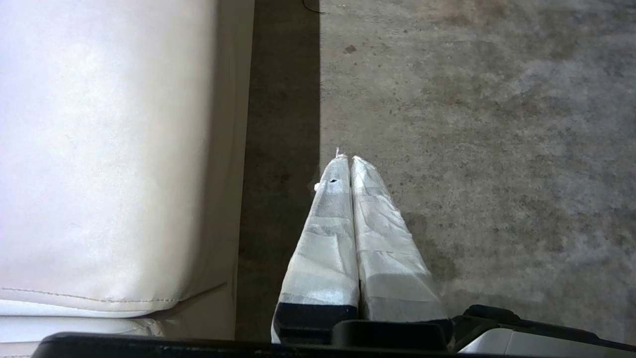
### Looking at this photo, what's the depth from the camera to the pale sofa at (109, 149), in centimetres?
21.5 cm.

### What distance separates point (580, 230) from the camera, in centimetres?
67.2 cm.

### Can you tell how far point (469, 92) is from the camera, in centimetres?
72.0 cm.

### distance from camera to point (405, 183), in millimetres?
672 mm.

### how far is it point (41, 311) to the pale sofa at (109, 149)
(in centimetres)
11.0 cm.

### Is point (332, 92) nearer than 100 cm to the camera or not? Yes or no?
Yes.

